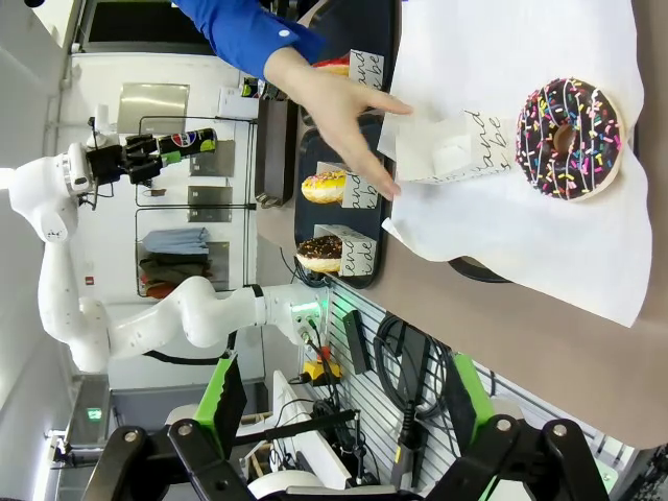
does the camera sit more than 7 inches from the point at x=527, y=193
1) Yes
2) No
1
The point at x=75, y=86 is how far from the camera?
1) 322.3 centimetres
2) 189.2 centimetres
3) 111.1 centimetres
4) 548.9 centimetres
1
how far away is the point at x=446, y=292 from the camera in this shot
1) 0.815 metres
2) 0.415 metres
2
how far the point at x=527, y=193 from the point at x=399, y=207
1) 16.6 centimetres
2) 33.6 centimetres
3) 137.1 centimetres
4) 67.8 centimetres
1
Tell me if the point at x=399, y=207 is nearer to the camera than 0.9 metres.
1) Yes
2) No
1
